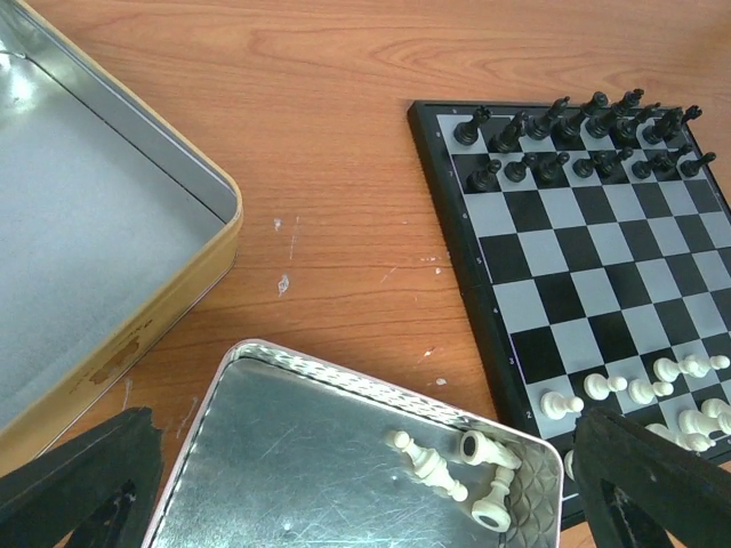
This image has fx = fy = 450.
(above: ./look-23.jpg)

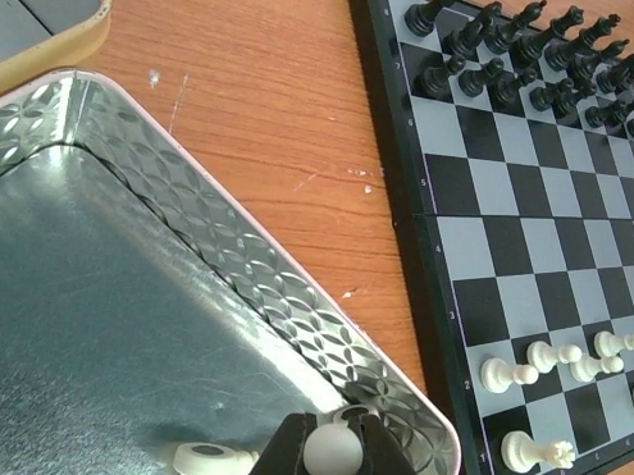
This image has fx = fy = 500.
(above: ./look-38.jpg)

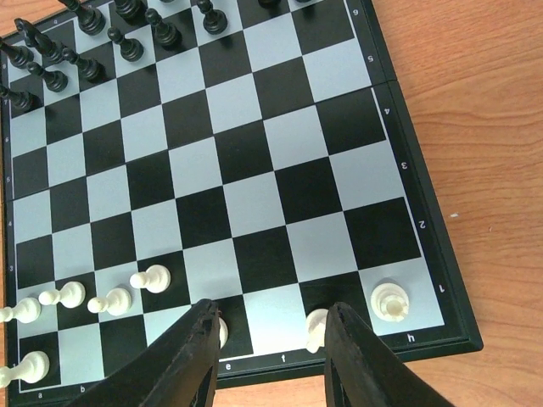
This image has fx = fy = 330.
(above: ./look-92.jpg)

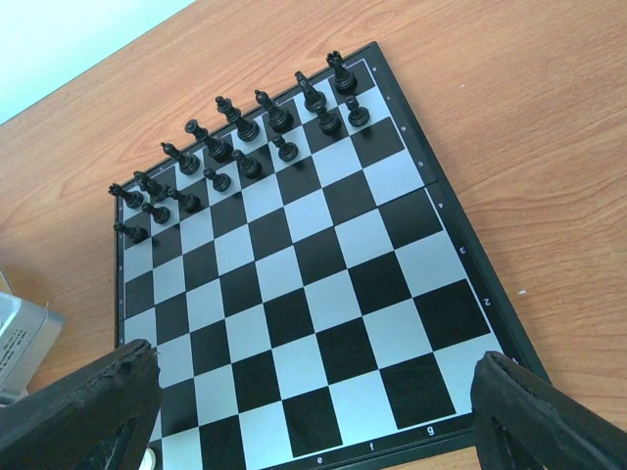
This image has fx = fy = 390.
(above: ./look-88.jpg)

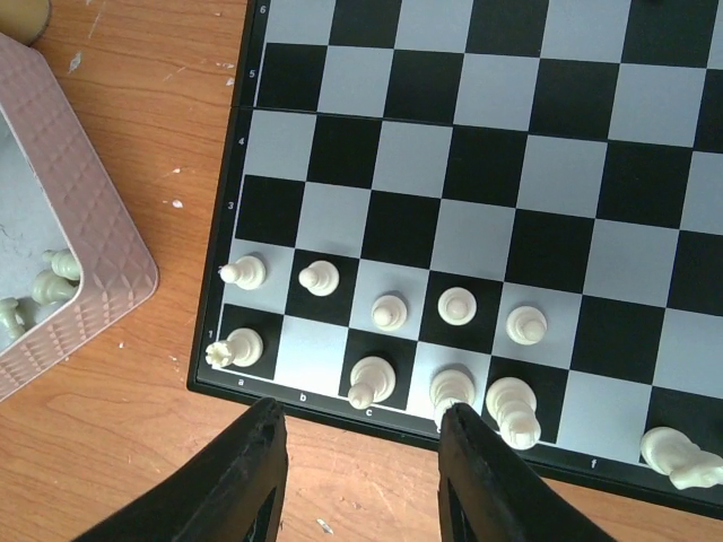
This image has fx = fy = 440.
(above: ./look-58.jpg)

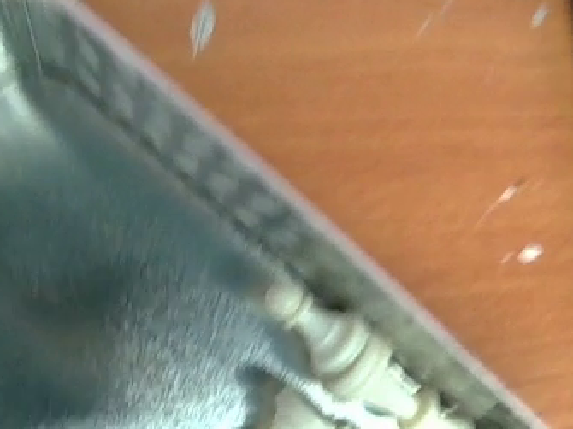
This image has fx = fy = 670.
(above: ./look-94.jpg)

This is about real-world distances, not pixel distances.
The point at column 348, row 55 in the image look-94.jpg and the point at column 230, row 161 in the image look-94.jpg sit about seven centimetres from each other.
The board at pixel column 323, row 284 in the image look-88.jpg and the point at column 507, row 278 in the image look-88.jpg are eleven centimetres apart.
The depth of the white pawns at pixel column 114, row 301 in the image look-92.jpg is nineteen centimetres.
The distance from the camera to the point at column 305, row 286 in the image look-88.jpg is twenty-five centimetres.
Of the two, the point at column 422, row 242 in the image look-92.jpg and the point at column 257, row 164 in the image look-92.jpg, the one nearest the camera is the point at column 422, row 242 in the image look-92.jpg.
